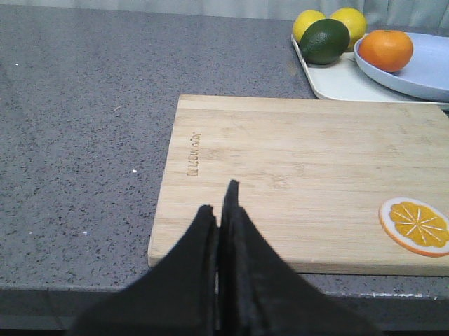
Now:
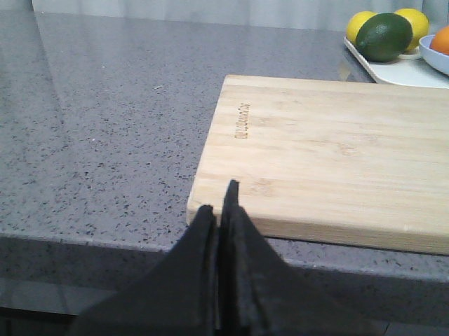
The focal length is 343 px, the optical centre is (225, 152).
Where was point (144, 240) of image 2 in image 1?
[115, 283]
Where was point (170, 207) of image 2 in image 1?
[134, 248]
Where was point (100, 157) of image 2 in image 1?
[70, 199]
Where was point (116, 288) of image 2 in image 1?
hidden
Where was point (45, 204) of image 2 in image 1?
[29, 254]
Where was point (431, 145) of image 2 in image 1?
[346, 171]
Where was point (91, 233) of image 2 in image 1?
[71, 280]
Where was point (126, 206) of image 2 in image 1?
[98, 251]
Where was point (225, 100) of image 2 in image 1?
[179, 129]
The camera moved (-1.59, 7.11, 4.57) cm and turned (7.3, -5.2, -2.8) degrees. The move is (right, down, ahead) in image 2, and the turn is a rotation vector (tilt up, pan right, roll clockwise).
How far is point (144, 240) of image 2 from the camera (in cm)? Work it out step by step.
In image 1: (115, 283)
Lens distortion: small
Corrected for the turn = (115, 283) rotated by (-7.3, 5.2, 2.8) degrees = (136, 327)
Shift in y = 327 - 240 = 87 px
Pixels from centre = 327 - 152 = 175 px
Depth = (focal length × move down - pixels from centre × move ahead) / shift = (343 × 7.11 - 175 × 4.57) / 87 = (2438.73 - 799.75) / 87 = 1638.98 / 87 = 18.8 cm
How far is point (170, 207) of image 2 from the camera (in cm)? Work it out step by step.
In image 1: (134, 248)
Lens distortion: small
Corrected for the turn = (134, 248) rotated by (-7.3, 5.2, 2.8) degrees = (158, 291)
Shift in y = 291 - 207 = 84 px
Pixels from centre = 291 - 152 = 139 px
Depth = (focal length × move down - pixels from centre × move ahead) / shift = (343 × 7.11 - 139 × 4.57) / 84 = (2438.73 - 635.23) / 84 = 1803.5 / 84 = 21.5 cm
